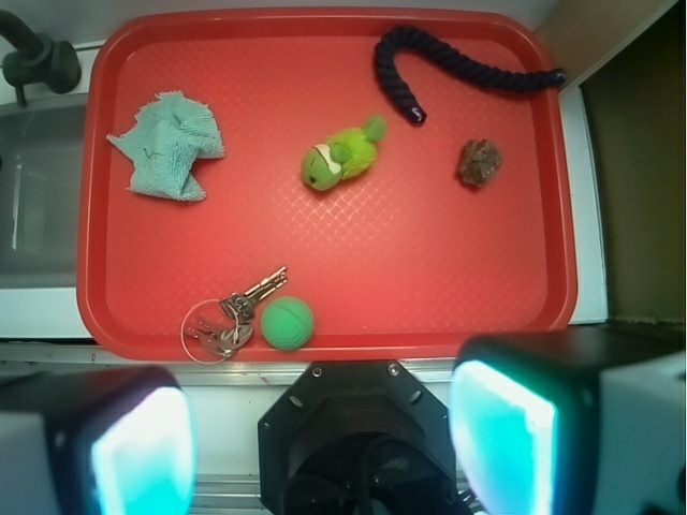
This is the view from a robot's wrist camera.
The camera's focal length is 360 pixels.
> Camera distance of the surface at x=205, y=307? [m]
Estimated at 0.287 m.
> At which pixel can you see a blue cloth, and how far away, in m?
x=165, y=144, 0.271 m
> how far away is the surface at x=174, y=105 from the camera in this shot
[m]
About 0.293 m.
